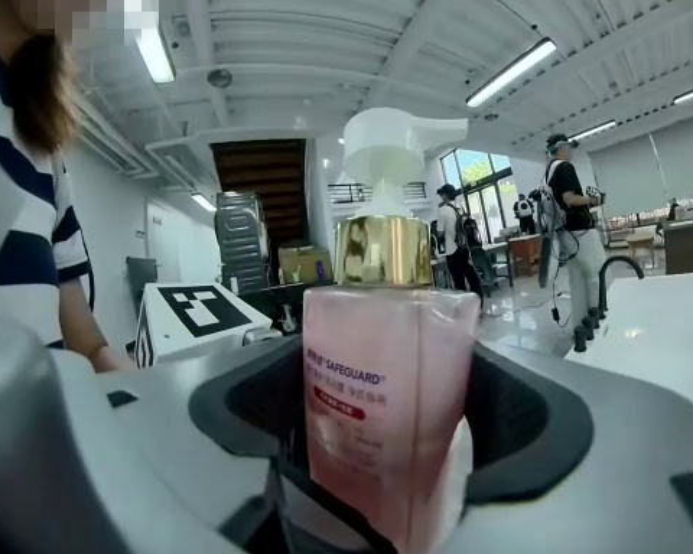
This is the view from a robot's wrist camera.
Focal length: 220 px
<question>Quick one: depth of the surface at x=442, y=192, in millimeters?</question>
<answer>I'd say 2292 mm.</answer>
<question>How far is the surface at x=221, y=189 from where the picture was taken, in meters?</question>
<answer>Estimated at 2.836 m.</answer>
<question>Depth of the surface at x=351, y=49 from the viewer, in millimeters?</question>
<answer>Depth: 1252 mm.</answer>
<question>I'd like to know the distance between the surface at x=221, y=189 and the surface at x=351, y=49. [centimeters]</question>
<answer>Approximately 250.5 cm.</answer>
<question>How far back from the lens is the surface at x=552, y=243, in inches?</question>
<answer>Looks like 44.5 in.</answer>
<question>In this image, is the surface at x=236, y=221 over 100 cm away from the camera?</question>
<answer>yes</answer>
